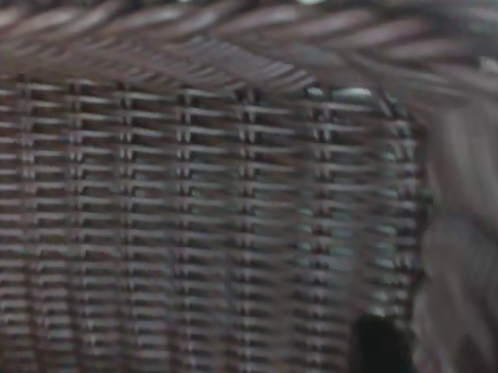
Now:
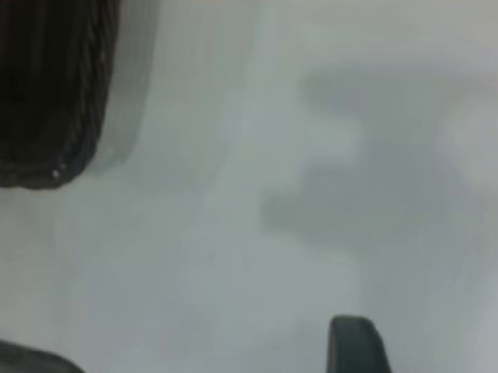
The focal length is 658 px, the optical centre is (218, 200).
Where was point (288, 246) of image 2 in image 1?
out of view
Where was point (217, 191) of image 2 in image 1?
out of view
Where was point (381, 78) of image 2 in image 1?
out of view
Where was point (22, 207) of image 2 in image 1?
out of view
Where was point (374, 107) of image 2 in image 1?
out of view
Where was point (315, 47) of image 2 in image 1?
out of view
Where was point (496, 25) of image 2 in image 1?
out of view
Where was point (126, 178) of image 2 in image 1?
out of view
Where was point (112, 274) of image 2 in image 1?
out of view
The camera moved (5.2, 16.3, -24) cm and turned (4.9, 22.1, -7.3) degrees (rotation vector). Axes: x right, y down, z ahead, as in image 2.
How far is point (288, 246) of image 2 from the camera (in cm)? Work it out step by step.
In image 1: out of view, so can't triangulate
Depth by eye ≈ 46.6 cm
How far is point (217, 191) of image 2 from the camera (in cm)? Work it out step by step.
In image 1: out of view, so can't triangulate
Depth by eye ≈ 46.6 cm
